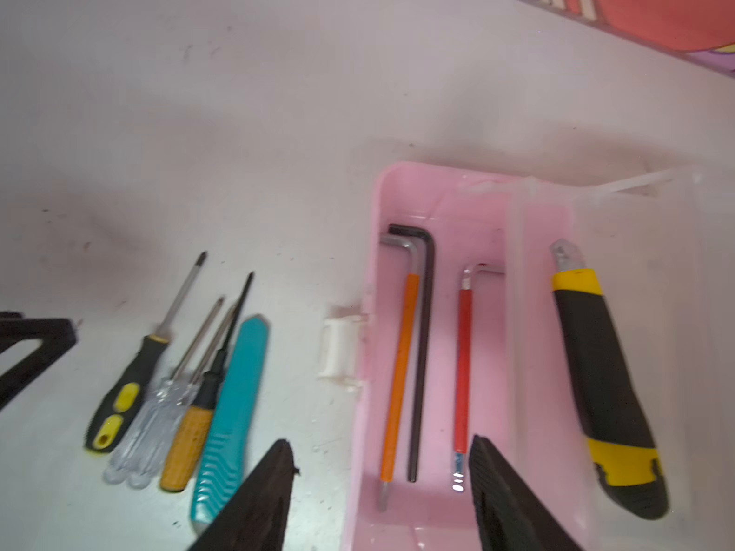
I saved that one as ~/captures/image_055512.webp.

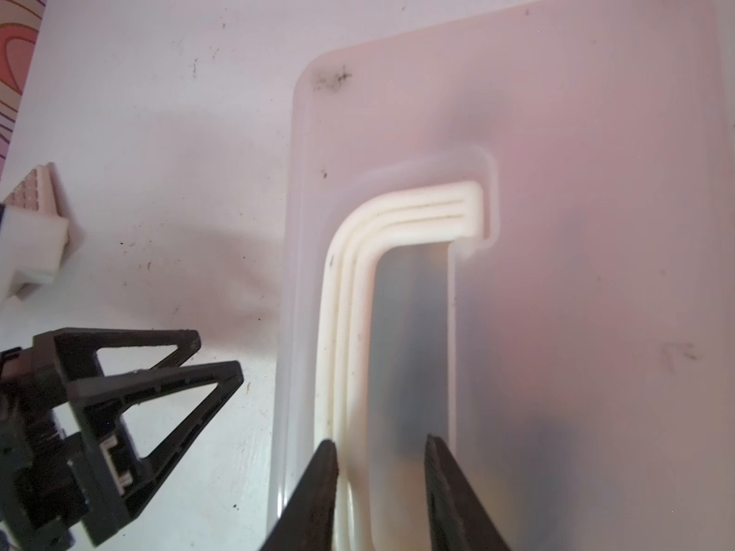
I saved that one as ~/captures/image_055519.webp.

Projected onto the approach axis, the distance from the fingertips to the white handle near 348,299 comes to 1.2 inches.
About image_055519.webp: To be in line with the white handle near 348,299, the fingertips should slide 0.3 inches left.
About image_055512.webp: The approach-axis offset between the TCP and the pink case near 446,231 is 8.9 inches.
